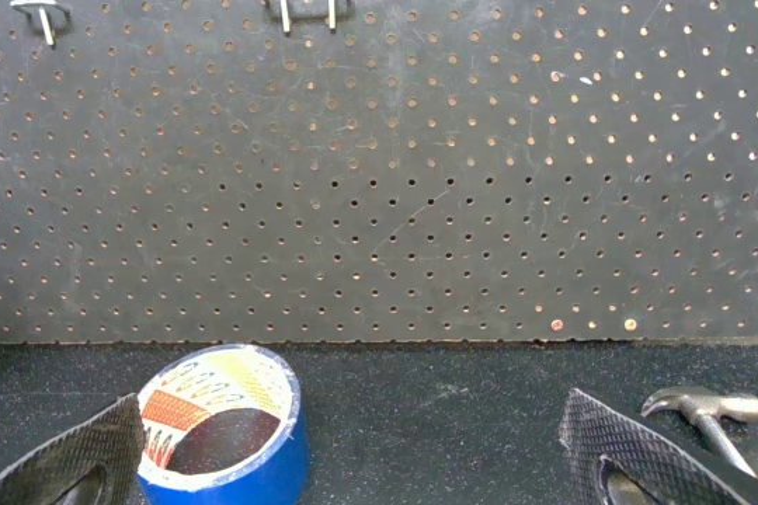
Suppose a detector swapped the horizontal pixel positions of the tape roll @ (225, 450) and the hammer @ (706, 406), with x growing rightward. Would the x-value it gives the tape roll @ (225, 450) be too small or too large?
too large
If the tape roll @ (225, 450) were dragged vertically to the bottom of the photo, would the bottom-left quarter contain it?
yes
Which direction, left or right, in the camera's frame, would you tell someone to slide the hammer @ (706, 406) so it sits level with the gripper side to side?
left
